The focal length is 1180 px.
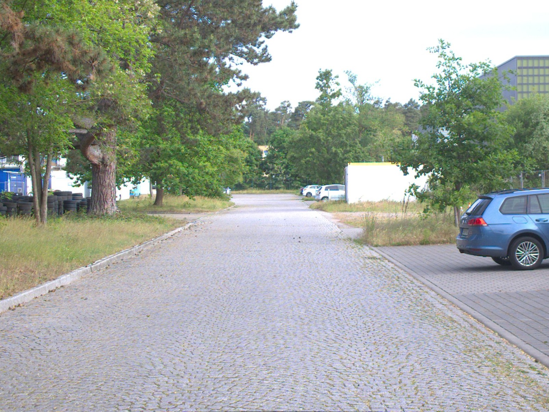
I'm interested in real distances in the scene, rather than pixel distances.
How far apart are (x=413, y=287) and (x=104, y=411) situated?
11.4 m

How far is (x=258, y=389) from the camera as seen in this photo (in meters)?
9.00

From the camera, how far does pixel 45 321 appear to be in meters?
13.7

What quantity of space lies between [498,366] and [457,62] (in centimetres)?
2317

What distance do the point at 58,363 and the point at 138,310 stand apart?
4.62 meters

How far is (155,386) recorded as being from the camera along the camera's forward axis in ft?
30.3

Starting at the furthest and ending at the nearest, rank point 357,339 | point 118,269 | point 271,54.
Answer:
point 271,54, point 118,269, point 357,339

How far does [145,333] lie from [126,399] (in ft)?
13.0

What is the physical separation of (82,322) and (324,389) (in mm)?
5383

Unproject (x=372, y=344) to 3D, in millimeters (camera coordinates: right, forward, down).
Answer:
(974, 11677, 1361)

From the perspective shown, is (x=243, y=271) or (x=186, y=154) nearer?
(x=243, y=271)

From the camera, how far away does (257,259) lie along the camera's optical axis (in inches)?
986

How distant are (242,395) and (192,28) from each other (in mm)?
29705

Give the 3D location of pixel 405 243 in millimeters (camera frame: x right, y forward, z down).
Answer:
(3482, 31401, 991)

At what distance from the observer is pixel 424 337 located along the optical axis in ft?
40.4

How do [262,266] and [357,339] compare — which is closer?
[357,339]

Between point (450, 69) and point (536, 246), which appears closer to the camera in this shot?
point (536, 246)

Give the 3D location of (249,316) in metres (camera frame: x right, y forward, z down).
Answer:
(-0.30, 14.02, 1.31)

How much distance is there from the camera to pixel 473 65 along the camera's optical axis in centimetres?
3237

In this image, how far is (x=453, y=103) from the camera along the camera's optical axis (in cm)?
3328

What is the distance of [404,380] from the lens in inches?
373

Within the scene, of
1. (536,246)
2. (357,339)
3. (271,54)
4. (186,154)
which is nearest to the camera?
(357,339)

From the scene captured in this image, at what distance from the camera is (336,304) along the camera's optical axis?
15.6 meters
